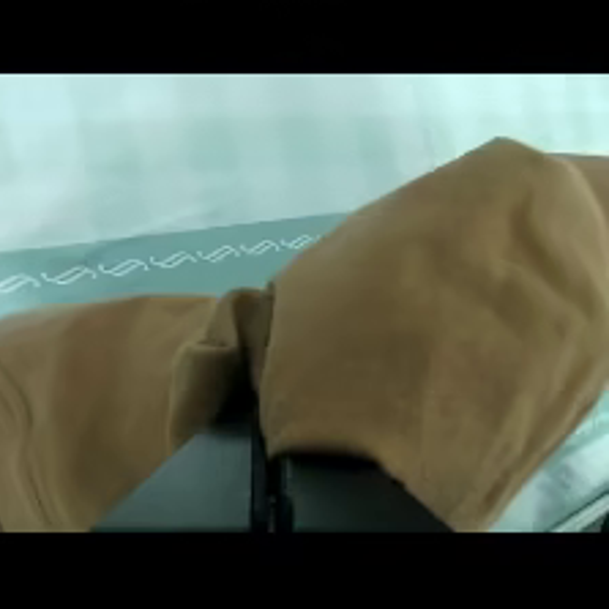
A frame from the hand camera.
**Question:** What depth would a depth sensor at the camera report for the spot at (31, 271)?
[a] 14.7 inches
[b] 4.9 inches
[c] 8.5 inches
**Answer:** a

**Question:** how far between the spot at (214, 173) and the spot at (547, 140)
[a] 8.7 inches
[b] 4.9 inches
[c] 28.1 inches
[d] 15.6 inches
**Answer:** d

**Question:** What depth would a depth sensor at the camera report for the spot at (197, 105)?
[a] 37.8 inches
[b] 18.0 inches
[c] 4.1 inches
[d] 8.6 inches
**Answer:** b

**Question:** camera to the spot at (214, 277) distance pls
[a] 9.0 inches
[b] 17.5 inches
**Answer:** b

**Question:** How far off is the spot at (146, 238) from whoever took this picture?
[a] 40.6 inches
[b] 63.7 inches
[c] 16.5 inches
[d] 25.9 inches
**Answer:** c

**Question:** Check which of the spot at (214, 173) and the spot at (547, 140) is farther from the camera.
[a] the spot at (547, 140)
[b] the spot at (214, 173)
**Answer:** a

